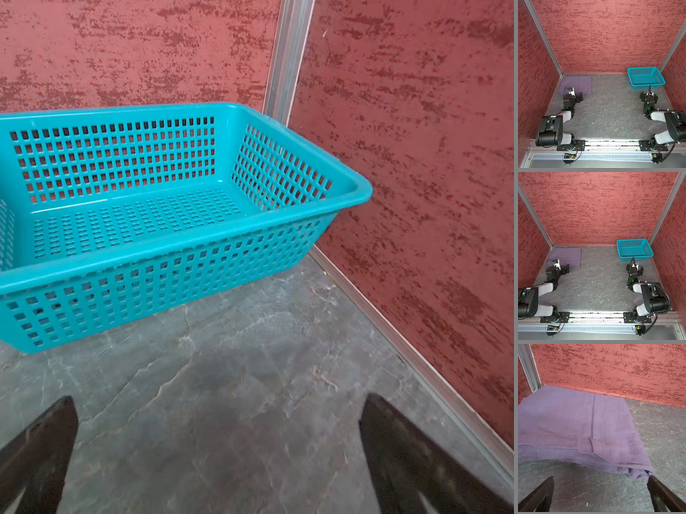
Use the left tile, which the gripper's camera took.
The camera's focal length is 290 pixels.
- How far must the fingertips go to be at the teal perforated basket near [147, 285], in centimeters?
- approx 13.7 cm
